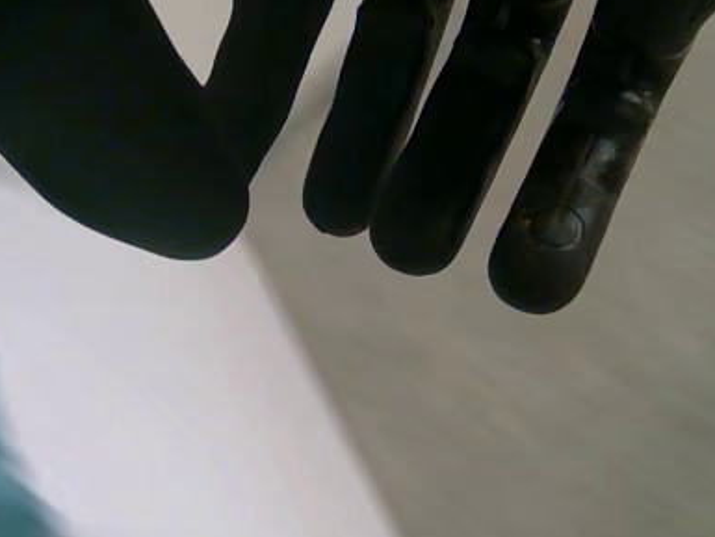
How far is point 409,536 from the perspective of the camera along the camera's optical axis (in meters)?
0.651

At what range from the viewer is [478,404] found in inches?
26.21

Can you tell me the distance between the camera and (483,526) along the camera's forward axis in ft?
2.048

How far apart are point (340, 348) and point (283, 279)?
11.9 cm

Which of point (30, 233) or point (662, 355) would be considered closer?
point (30, 233)

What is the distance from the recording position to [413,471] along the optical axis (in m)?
0.672

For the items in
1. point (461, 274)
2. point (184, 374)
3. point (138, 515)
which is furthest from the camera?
point (461, 274)

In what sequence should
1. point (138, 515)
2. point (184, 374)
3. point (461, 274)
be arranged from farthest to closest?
1. point (461, 274)
2. point (184, 374)
3. point (138, 515)

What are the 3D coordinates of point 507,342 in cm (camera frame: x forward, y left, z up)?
(67.5, -13.6, -6.8)

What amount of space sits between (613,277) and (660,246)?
0.046 meters

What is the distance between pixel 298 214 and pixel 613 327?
1.238 ft

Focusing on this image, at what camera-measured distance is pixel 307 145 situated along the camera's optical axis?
0.886 metres

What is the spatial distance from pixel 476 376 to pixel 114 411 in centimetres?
35.5

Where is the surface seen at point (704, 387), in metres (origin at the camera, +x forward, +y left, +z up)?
(0.584, -0.270, -0.093)

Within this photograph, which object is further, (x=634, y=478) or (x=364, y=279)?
(x=364, y=279)

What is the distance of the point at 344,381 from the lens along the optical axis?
0.741 m

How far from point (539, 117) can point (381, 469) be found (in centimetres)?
37.5

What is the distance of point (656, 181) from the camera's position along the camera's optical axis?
663mm

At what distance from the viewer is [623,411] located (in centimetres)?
60.6

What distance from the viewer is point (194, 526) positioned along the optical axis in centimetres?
41.7

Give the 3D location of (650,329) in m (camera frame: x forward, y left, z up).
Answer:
(0.619, -0.242, -0.051)

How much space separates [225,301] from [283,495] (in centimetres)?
21.5

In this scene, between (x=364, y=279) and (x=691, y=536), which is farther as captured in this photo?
(x=364, y=279)
